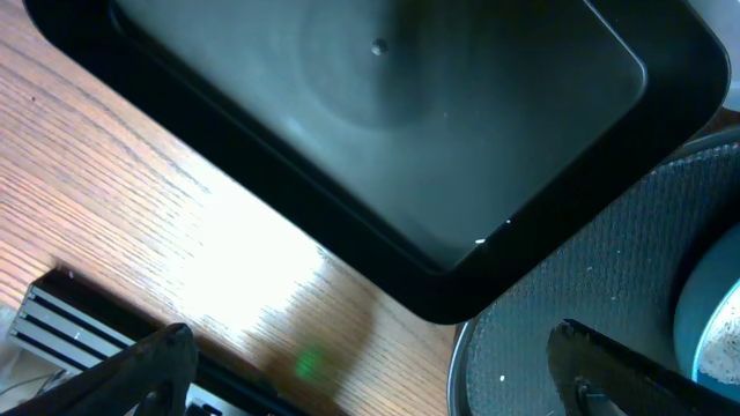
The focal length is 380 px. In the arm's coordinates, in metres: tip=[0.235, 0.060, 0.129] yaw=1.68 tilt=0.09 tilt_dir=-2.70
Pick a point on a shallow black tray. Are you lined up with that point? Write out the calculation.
Shallow black tray: at (445, 288)
Spot straight below the gripper: (379, 180)
Offset right in the picture ≈ 0.044 m
Offset up in the picture ≈ -0.068 m
Picture right, in the arm's axes = (cos(yaw), sin(yaw)) = (cos(1.68), sin(1.68)) = (-0.109, 0.994)
Picture up, in the arm's axes = (-sin(yaw), cos(yaw)) = (-0.994, -0.109)
Move = offset right × picture right + offset up × picture up = 0.044 × (-0.109, 0.994) + (-0.068) × (-0.994, -0.109) = (0.063, 0.051) m
New position = tip + move = (0.235, 0.060) + (0.063, 0.051) = (0.298, 0.111) m
Distance to move = √(0.063² + 0.051²) = 0.081 m
Lined up (within 0.02 m)? 0.081 ≥ 0.02, so no
